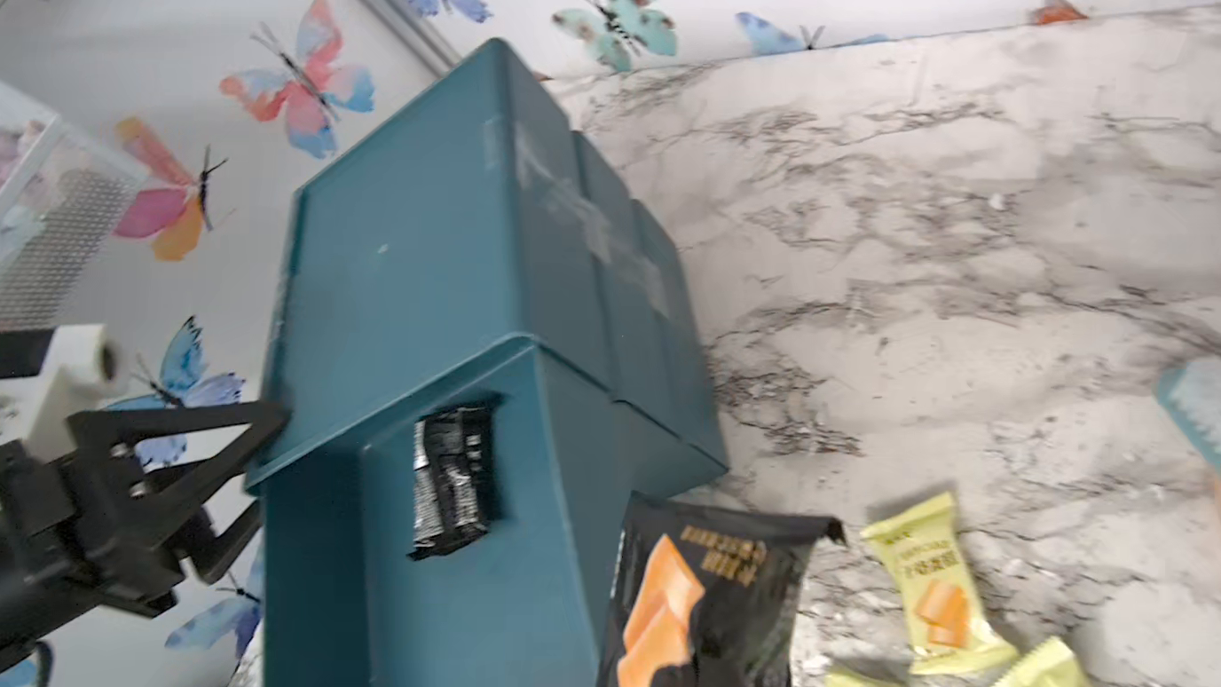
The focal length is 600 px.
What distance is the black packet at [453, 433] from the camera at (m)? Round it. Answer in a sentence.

That's 0.32 m.

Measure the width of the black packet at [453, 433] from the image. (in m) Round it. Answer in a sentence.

That'd be about 0.04 m.

